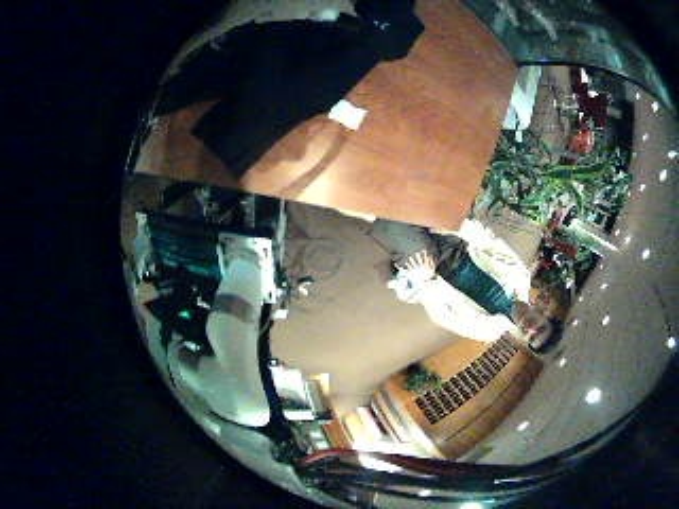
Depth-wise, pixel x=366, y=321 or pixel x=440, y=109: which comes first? pixel x=440, y=109
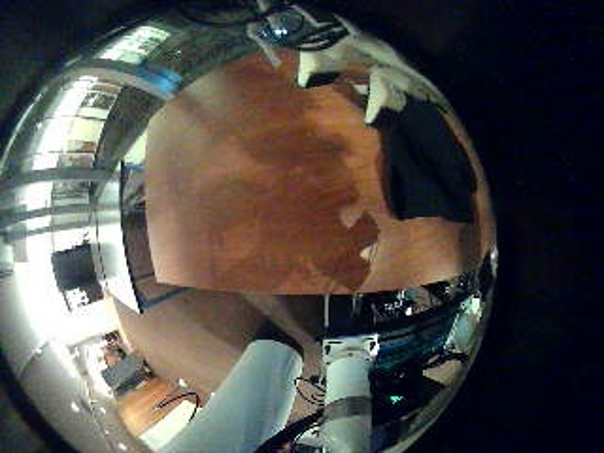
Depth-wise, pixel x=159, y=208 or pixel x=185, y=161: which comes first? pixel x=185, y=161
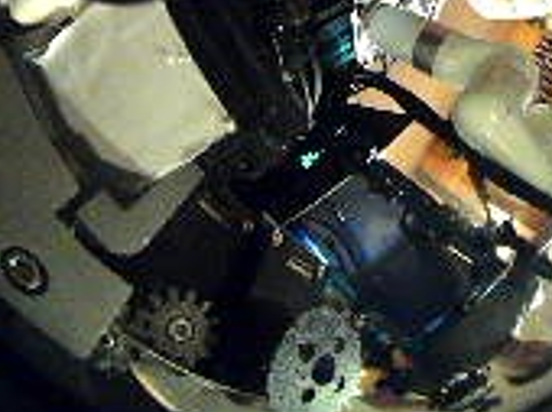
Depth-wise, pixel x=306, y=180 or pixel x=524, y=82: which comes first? pixel x=524, y=82
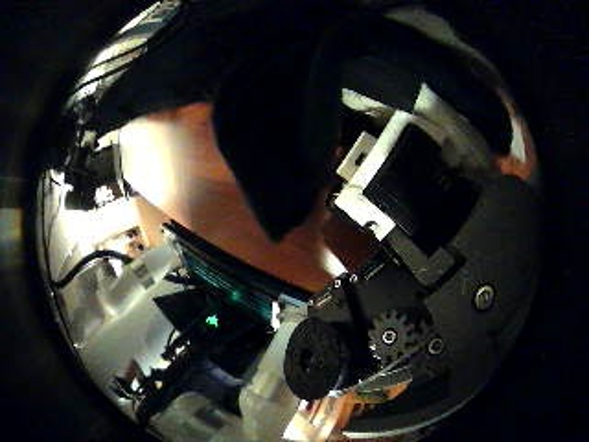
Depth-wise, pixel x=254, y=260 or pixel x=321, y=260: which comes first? pixel x=321, y=260
